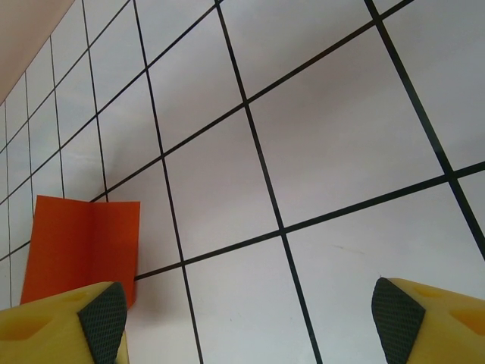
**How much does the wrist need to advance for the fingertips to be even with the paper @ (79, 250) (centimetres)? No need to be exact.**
18 cm

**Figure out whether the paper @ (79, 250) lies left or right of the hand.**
left

